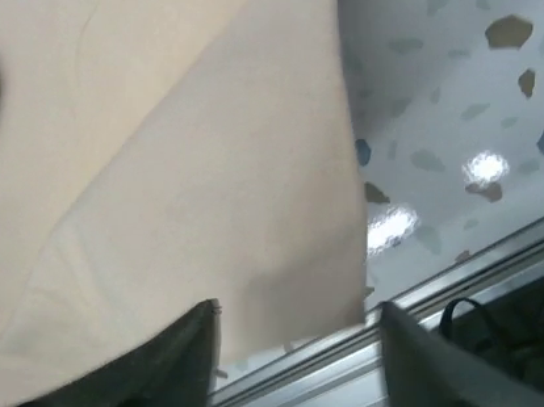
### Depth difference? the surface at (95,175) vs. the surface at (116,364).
Roughly 291 mm

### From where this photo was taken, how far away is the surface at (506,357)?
Roughly 295 mm

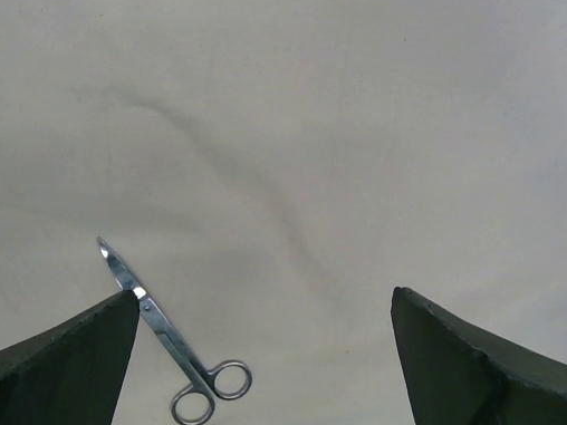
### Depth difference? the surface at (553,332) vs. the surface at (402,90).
Roughly 88 mm

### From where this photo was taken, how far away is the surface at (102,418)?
Roughly 116 mm

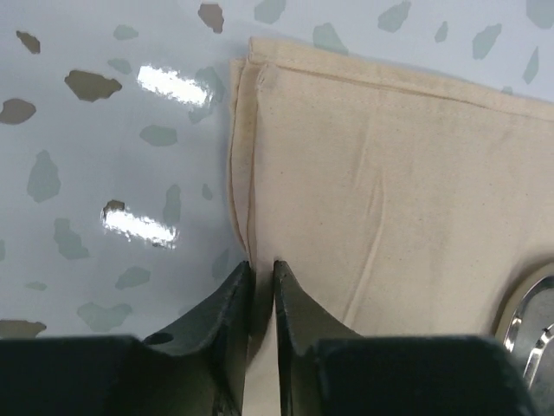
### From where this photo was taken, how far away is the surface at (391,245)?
Roughly 159 mm

